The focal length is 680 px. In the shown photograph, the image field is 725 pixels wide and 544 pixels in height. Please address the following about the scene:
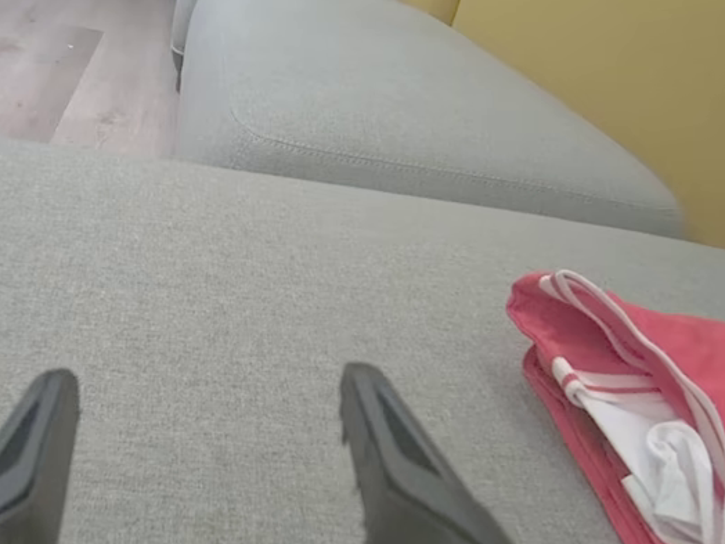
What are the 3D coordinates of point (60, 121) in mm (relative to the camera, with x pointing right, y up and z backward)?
(-691, 356, -1485)

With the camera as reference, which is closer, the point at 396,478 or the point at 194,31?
the point at 396,478

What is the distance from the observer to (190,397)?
255 mm

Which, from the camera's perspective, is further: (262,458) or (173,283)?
(173,283)

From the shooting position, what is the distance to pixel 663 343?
31.8 centimetres

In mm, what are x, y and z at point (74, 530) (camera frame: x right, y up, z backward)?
(-89, -81, -194)

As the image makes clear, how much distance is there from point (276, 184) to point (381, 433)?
15.74 inches

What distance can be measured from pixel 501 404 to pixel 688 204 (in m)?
0.718

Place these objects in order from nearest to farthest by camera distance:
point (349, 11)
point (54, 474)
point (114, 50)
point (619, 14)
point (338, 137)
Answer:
point (54, 474), point (338, 137), point (619, 14), point (349, 11), point (114, 50)

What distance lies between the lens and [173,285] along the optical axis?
31.5 cm

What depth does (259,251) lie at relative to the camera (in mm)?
369

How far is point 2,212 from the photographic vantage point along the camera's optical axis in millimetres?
337

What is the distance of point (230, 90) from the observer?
0.801 metres

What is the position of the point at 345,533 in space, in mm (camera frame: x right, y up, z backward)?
(-5, -89, -227)

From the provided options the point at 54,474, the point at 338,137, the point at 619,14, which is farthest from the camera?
the point at 619,14

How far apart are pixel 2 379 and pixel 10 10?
2504 millimetres

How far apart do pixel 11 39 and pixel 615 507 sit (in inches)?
85.77

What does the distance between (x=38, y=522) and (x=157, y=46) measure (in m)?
2.448

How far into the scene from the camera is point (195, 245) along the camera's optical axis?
0.356 m

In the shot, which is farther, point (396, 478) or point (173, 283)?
point (173, 283)

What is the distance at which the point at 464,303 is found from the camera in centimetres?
37.7

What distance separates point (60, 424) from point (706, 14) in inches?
42.17

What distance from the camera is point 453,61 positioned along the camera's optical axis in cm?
110.1
